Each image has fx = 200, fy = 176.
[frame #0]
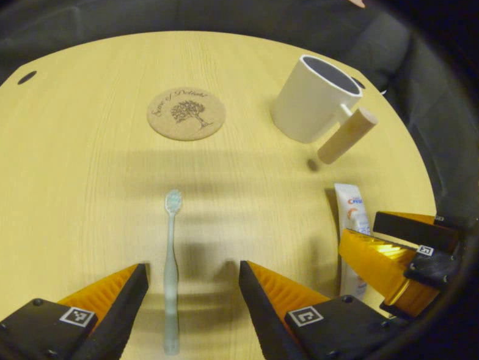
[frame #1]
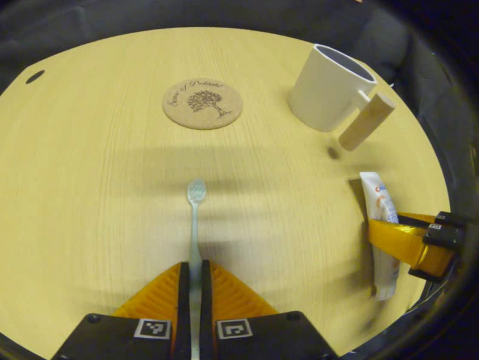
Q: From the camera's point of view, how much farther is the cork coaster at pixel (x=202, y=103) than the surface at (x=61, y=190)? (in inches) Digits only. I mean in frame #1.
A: 3.2
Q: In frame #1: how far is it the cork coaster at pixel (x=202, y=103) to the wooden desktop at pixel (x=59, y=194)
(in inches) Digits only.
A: 8.6
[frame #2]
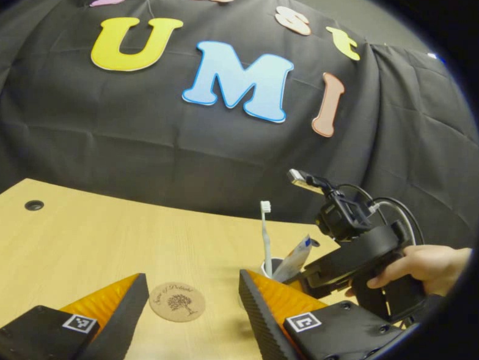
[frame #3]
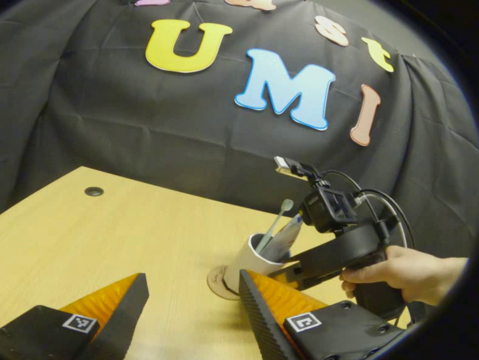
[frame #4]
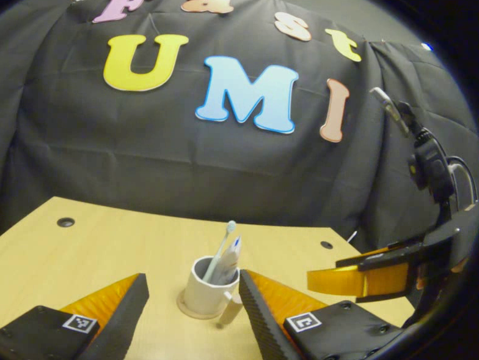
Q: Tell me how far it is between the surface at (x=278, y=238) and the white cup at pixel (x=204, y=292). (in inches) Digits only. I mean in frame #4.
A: 19.7
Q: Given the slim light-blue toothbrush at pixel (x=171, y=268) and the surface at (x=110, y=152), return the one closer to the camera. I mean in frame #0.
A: slim light-blue toothbrush at pixel (x=171, y=268)
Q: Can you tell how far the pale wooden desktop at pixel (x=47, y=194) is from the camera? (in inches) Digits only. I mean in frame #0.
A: 5.8
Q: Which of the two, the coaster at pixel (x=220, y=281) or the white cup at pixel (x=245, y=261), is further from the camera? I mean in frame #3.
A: coaster
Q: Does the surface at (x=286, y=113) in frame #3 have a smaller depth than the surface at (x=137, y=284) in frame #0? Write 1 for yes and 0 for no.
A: 0
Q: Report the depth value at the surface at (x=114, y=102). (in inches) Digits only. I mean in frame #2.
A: 22.7
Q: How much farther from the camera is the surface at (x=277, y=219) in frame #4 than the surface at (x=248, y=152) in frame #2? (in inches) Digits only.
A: 5.5
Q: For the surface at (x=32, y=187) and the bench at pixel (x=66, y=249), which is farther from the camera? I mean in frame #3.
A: surface at (x=32, y=187)
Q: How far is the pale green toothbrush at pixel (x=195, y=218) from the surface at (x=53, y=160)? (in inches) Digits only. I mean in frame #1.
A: 8.0
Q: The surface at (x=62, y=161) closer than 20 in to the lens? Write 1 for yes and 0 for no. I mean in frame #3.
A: 0
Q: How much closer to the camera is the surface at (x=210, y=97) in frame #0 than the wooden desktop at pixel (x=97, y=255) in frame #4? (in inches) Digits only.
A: 3.6
